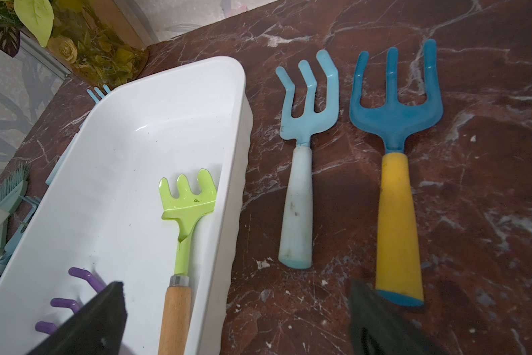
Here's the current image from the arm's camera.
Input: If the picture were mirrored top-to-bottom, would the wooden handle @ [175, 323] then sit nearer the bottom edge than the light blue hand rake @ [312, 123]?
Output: no
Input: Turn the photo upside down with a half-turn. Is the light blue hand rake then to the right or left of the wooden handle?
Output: left
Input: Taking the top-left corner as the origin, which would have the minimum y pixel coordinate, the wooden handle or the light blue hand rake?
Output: the light blue hand rake
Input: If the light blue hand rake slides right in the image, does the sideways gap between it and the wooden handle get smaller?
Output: no
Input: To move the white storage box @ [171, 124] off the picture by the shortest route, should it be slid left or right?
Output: left
